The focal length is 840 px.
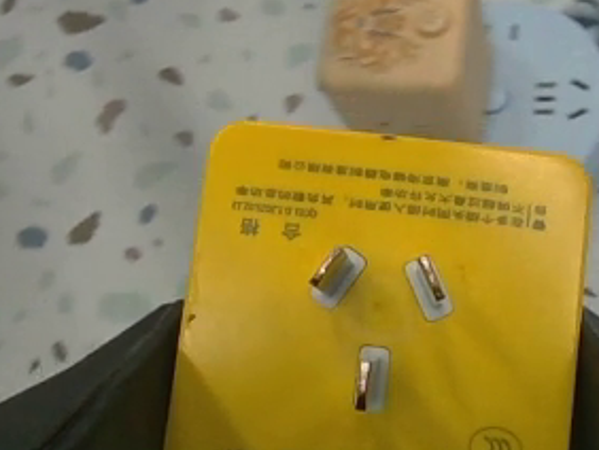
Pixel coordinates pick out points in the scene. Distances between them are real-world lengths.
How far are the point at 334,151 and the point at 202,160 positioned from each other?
287 mm

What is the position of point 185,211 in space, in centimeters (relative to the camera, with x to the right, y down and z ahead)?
(-5.3, -0.6, 40.1)

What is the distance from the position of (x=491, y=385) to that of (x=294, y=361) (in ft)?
0.10

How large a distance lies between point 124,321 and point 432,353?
281mm

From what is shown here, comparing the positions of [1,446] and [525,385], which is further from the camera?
[525,385]

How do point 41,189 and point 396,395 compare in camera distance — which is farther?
point 41,189

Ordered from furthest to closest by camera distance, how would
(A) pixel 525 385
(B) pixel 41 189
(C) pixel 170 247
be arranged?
(B) pixel 41 189
(C) pixel 170 247
(A) pixel 525 385

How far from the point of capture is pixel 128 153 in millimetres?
420

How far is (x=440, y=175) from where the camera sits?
0.13 m

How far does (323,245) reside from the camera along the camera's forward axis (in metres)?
0.13

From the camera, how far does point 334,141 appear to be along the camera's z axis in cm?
12.9

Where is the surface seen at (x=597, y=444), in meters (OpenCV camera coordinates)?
(0.040, 0.030, 0.109)

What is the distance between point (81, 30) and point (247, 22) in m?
0.09

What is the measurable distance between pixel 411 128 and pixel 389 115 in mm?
12

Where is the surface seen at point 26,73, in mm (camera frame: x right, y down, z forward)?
(-142, -80, 452)

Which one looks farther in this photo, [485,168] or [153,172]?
[153,172]

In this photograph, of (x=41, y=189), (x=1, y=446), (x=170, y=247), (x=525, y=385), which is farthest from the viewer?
(x=41, y=189)

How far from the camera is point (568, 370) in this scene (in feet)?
0.39

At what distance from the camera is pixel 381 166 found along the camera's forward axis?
0.13 meters

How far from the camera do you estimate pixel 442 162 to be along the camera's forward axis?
126 mm

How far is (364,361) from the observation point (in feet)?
0.40

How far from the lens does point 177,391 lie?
0.414 ft

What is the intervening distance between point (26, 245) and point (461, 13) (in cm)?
23.2
